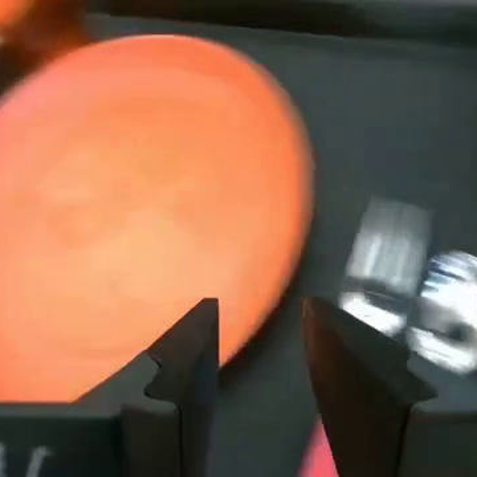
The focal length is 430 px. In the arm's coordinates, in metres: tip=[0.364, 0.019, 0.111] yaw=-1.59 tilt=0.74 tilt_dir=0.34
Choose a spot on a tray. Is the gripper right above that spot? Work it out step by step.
Tray: pixel (468, 100)
Where the gripper would land: (311, 348)
Offset right in the image ≈ 0.094 m
Offset up in the image ≈ 0.130 m
Image right, in the arm's axes = (cos(yaw), sin(yaw)) = (cos(-1.59), sin(-1.59)) = (-0.019, -1.000)
Image up, in the arm's axes = (-sin(yaw), cos(yaw)) = (1.000, -0.019)
Move = offset right × image right + offset up × image up = 0.094 × (-0.019, -1.000) + 0.130 × (1.000, -0.019) = (0.128, -0.096) m
New position = tip + move = (0.364, 0.019) + (0.128, -0.096) = (0.492, -0.077) m
Length of the move = √(0.128² + (-0.096)²) = 0.160 m
Lined up (within 0.02 m)? 0.160 ≥ 0.02, so no
